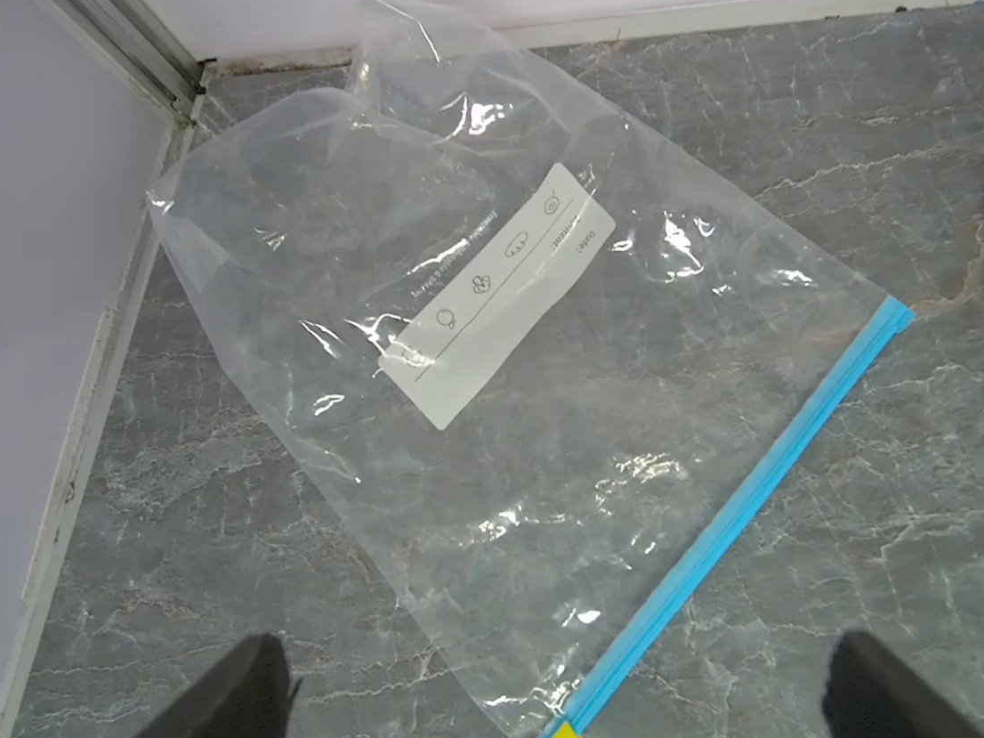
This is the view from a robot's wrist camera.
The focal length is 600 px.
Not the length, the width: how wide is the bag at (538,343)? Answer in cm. Roughly 26.6 cm
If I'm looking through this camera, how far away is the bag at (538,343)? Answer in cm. Roughly 32.4 cm
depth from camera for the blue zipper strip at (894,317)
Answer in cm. Roughly 29.5 cm
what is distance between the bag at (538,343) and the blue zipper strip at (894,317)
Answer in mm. Roughly 178 mm
